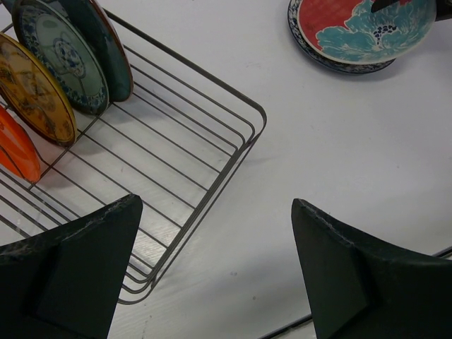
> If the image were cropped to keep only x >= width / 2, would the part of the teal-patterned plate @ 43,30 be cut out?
yes
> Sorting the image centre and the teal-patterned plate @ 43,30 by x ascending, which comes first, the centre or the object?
the object
